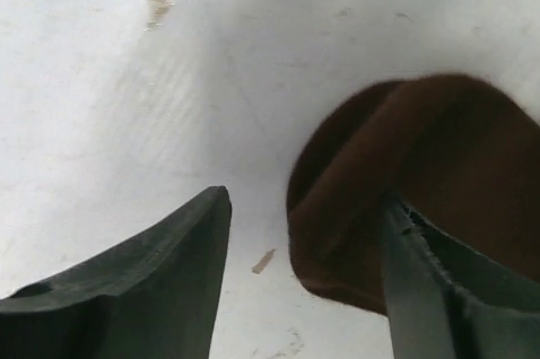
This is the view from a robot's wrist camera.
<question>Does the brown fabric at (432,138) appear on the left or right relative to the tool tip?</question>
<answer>Right.</answer>
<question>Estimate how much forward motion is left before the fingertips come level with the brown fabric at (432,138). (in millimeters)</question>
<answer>18 mm.</answer>
